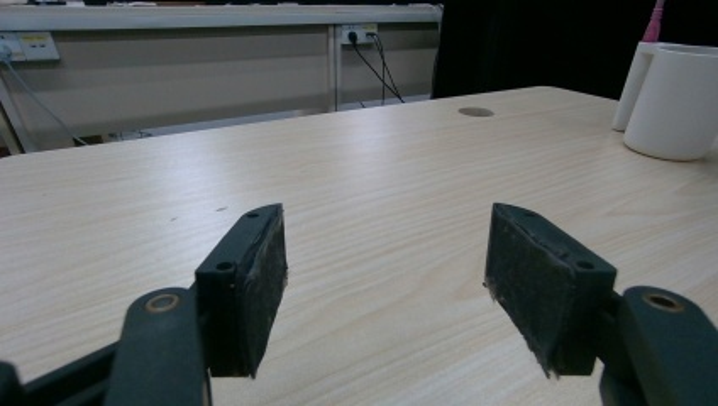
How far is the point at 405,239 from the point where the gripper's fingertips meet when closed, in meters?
0.129

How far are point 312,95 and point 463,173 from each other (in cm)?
141.5

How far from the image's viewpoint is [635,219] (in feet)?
0.867

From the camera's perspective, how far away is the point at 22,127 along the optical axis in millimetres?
1190

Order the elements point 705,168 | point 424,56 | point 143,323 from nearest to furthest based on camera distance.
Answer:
point 143,323, point 705,168, point 424,56

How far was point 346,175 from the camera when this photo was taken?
12.76 inches

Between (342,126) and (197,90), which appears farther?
(197,90)

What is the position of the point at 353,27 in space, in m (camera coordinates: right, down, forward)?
(-0.024, -0.746, 1.558)

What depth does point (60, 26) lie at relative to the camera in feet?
3.672

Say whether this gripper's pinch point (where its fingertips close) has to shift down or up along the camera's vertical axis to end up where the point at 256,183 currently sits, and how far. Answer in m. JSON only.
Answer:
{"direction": "up", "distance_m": 0.024}

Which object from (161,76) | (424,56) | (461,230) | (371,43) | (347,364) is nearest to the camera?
(347,364)

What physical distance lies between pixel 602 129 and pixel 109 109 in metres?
1.472

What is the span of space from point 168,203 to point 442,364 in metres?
0.227

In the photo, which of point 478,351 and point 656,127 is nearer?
point 478,351

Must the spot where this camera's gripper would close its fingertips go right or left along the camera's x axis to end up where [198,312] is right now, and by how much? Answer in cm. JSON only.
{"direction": "left", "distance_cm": 3.9}

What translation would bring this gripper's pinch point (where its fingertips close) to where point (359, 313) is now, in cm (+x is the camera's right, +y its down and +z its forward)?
(-0.9, 4.8, 7.0)

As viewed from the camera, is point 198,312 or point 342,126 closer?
point 198,312

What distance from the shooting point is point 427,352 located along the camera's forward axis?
0.537 feet

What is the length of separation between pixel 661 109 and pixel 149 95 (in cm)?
146.9

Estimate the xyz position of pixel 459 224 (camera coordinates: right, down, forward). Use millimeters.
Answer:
(70, 15, 256)

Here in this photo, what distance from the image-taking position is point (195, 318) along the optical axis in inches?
2.44

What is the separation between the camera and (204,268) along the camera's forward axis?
0.232 feet

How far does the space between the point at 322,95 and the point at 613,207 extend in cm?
150.7

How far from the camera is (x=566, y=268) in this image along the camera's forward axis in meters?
0.070

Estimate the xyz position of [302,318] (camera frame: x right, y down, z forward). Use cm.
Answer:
(-2.8, 5.7, 18.0)

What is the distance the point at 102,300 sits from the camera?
18.9 centimetres

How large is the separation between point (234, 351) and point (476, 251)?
18.5 centimetres
